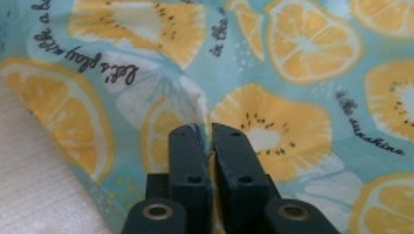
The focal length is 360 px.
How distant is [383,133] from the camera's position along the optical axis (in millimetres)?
182

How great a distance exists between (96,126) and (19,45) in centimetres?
4.4

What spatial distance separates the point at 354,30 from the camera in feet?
0.670

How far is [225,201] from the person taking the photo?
0.083 meters

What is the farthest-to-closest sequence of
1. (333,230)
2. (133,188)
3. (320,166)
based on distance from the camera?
(320,166) → (133,188) → (333,230)

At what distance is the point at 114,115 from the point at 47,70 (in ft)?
0.103

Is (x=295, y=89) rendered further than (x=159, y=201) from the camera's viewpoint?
Yes

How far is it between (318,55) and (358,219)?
0.272 feet

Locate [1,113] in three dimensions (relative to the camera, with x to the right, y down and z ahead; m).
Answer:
(-0.087, -0.002, 0.144)

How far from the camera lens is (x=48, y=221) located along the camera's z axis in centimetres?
13.2

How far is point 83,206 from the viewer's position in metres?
0.137

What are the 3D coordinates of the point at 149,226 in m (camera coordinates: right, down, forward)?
(-0.011, 0.020, 0.065)

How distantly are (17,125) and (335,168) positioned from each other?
0.139 m

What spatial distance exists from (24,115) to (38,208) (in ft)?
0.133

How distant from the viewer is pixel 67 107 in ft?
0.407

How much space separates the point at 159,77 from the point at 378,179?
0.363 ft

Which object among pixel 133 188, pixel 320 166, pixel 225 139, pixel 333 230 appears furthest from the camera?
pixel 320 166

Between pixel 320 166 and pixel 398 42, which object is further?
pixel 398 42

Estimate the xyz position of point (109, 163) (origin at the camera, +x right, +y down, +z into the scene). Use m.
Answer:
(-0.034, 0.016, 0.123)

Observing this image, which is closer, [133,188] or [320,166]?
[133,188]

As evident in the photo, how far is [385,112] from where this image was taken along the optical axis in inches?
7.43

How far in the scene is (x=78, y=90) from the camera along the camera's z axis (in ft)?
0.410

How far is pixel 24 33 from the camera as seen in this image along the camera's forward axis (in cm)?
13.1
